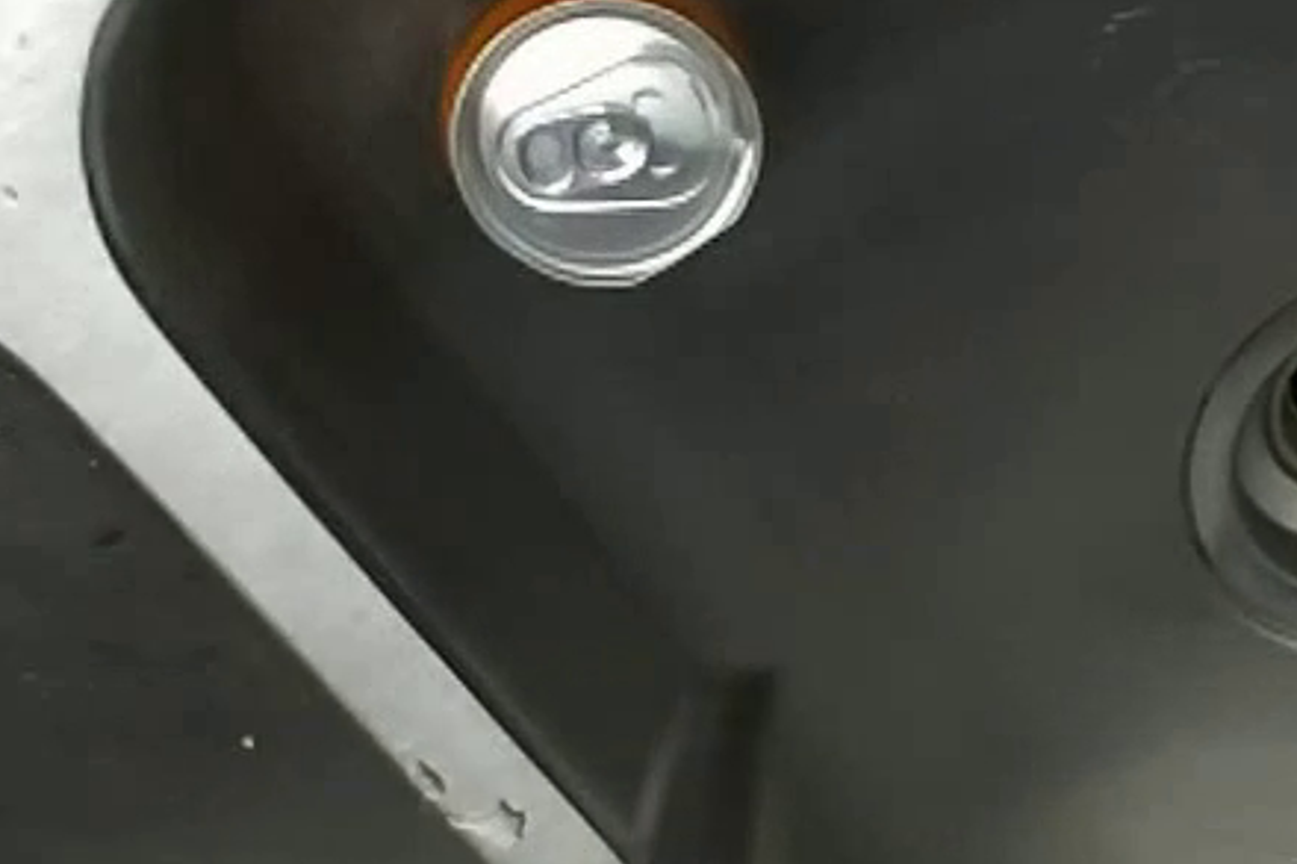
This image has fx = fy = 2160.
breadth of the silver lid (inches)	2
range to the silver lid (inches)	15
